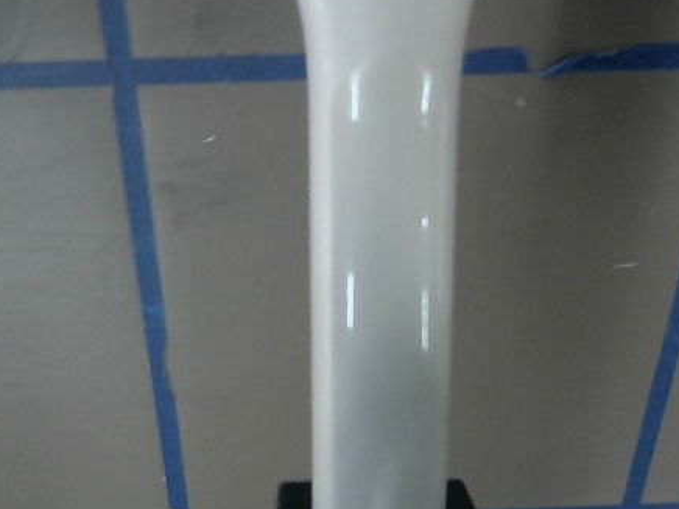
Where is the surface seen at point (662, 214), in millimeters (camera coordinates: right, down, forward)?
(138, -17, 310)

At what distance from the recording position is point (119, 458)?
0.36 meters

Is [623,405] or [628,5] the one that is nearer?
[628,5]

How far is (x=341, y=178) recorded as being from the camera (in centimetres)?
11.8

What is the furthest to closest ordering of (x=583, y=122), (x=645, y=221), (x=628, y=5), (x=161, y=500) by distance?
(x=161, y=500)
(x=645, y=221)
(x=583, y=122)
(x=628, y=5)

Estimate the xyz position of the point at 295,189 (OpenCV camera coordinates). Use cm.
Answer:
(-1.8, -2.7, 29.7)

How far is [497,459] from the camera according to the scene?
14.57 inches

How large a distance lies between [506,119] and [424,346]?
18.5 centimetres

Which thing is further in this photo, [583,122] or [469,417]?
[469,417]

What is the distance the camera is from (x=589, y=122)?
290 millimetres

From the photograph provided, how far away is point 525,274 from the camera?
12.63 inches

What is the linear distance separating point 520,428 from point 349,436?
0.26m

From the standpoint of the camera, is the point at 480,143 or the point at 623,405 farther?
the point at 623,405

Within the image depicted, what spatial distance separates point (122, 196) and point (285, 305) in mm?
85

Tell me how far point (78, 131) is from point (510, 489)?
27.6cm

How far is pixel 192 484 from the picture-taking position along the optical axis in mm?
369

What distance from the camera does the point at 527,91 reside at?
0.927 feet

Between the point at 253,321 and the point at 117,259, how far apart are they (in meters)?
0.07

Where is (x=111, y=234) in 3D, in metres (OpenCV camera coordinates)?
(-0.096, -0.009, 0.302)

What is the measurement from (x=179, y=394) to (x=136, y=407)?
2.2 cm

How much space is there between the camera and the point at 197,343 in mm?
329

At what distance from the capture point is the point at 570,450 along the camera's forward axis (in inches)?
14.52

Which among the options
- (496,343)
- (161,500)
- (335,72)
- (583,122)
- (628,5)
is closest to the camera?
(335,72)
